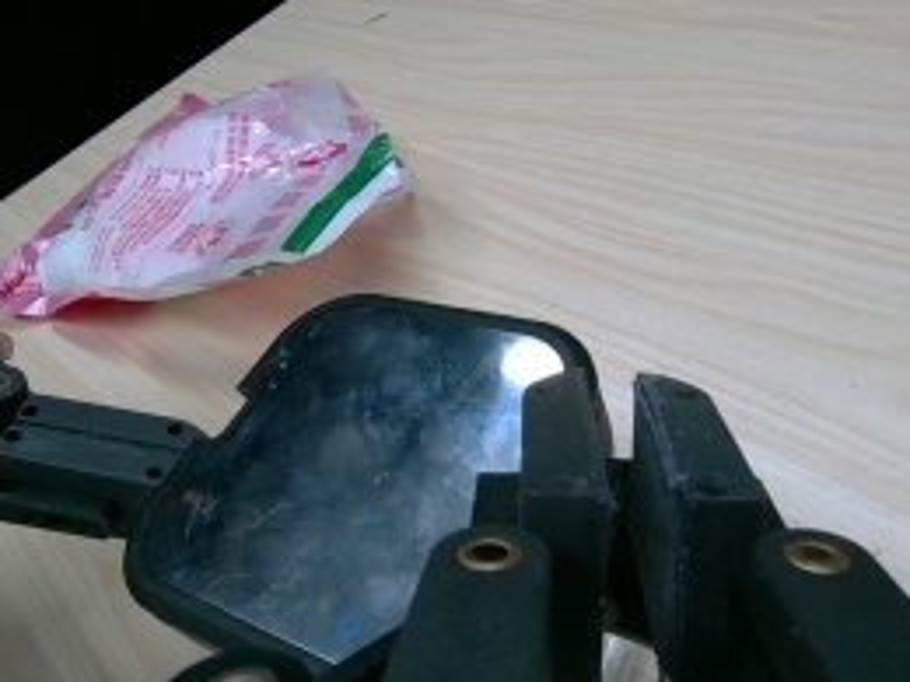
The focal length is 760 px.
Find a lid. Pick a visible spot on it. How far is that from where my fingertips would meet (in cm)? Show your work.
Where the fingertips would meet: at (604, 432), depth ≈ 11.2 cm
Lid: at (362, 466), depth ≈ 11.5 cm
Ahead = object depth − fingertip depth = 11.5 − 11.2 = 0.3 cm
Right of the fingertips ≈ -3.6 cm
Down from the fingertips ≈ 0.6 cm
Total distance = √(ahead² + right² + down²) = √(0.3² + (-3.6)² + 0.6²) = 3.7 cm
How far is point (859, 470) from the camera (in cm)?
20.1
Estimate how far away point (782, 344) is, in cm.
23.4
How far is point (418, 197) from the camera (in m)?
0.337
